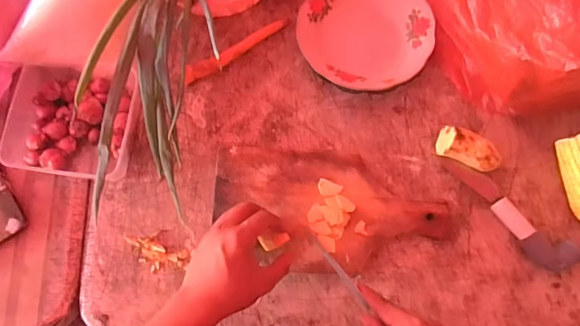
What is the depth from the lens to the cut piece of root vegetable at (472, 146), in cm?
55.6
